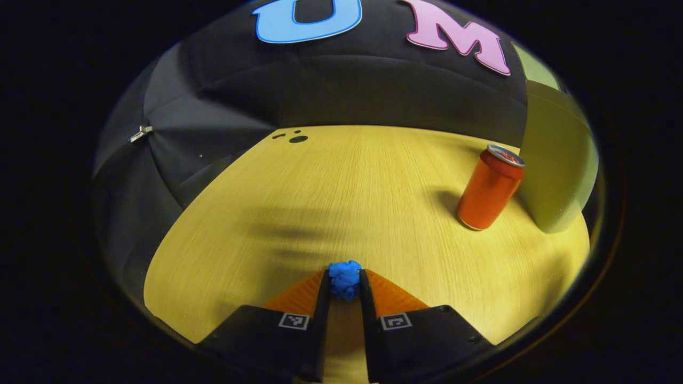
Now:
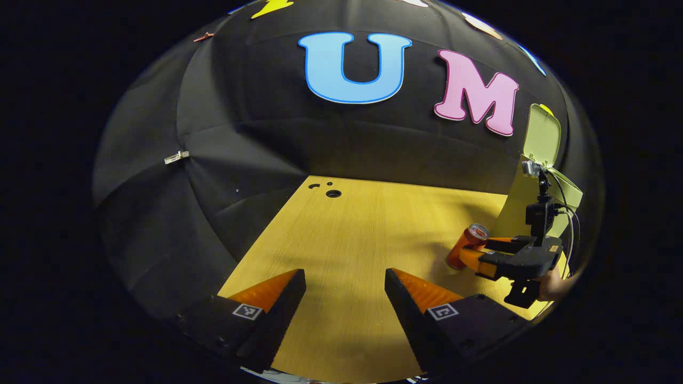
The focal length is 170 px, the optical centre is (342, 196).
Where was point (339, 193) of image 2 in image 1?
[306, 138]
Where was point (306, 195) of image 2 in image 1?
[266, 146]
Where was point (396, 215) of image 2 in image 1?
[376, 156]
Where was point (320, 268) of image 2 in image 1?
[254, 227]
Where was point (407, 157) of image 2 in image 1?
[387, 91]
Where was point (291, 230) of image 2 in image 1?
[237, 184]
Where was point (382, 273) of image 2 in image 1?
[344, 234]
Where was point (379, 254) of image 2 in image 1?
[343, 204]
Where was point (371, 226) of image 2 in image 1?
[338, 169]
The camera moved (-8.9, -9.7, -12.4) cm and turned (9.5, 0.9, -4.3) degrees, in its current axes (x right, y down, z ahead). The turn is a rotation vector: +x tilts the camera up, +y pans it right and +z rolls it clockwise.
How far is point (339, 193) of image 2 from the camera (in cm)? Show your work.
Same point in image 1: (306, 138)
Lens distortion: too large to triangulate
Depth ≈ 60.3 cm
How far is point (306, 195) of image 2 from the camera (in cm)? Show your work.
Same point in image 1: (266, 146)
Lens distortion: too large to triangulate
Depth ≈ 59.2 cm
